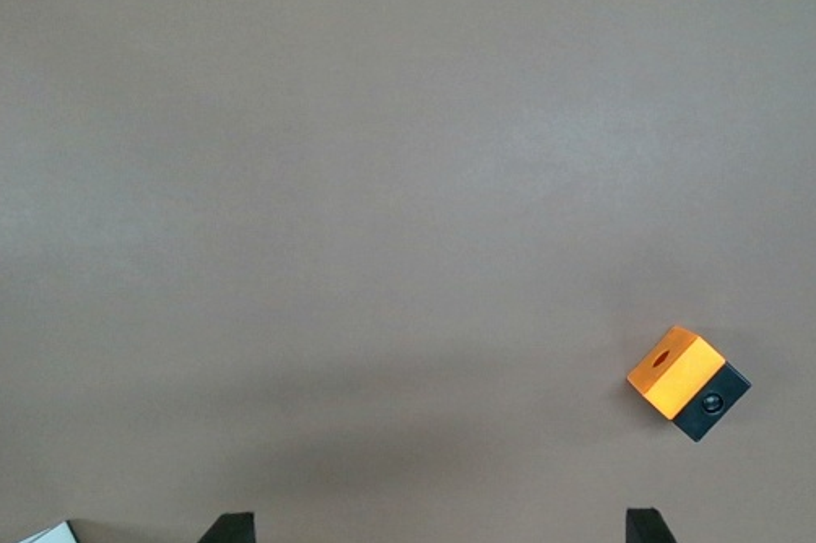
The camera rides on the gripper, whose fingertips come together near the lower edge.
Does the TCP fall short of the orange block near 675,368 after 20 cm along its heading? Return a boolean.
Answer: True
Which side of the fingers is the orange block near 675,368 on, and how far over, in cm?
Answer: Right by 18.0 cm
